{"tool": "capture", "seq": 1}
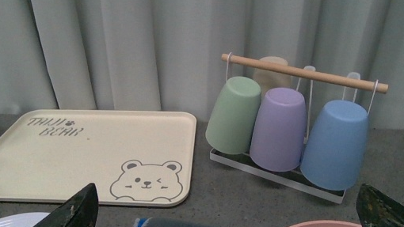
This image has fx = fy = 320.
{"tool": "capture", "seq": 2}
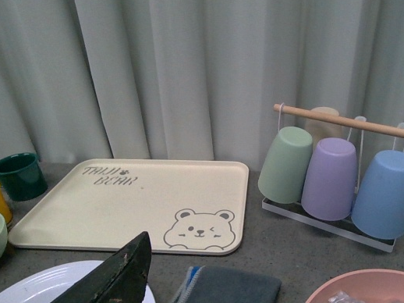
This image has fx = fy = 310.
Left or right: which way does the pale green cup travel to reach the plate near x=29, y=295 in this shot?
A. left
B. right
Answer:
A. left
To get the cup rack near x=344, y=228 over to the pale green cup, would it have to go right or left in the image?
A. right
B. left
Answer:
B. left
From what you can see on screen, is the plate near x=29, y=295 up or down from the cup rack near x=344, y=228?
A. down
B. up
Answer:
A. down
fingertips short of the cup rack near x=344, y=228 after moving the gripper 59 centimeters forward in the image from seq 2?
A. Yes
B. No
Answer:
B. No
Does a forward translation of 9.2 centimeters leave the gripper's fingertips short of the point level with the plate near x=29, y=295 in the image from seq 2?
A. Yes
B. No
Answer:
A. Yes
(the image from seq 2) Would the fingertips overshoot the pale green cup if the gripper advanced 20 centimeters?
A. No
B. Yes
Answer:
A. No
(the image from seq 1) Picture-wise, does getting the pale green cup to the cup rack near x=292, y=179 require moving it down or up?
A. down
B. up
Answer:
A. down
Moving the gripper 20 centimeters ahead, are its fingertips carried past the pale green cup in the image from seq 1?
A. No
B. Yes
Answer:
A. No
